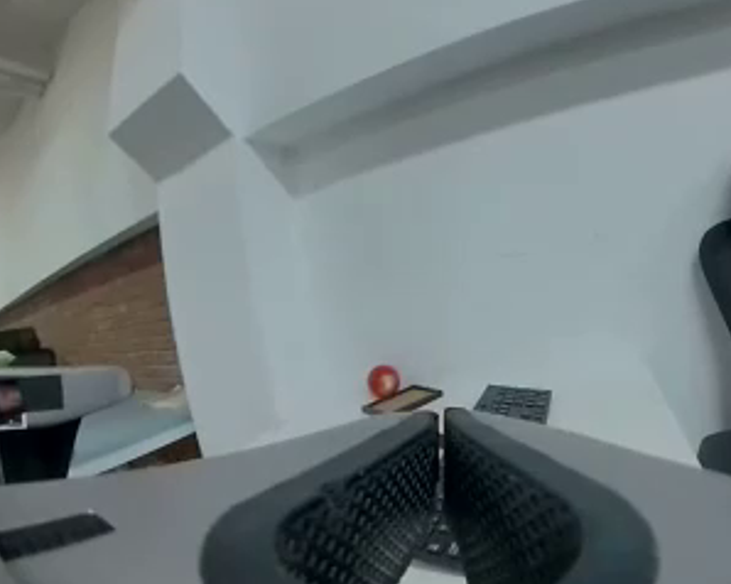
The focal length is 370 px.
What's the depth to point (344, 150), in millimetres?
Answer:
976 mm from the camera.
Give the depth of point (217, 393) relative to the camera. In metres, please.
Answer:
Roughly 1.083 m from the viewpoint.
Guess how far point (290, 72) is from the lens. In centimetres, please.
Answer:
The camera is 84.5 cm from point (290, 72).
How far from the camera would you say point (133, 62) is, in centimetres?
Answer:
Looks like 94.2 cm.
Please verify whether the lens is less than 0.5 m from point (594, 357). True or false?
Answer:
false
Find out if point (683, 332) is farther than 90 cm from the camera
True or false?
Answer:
false
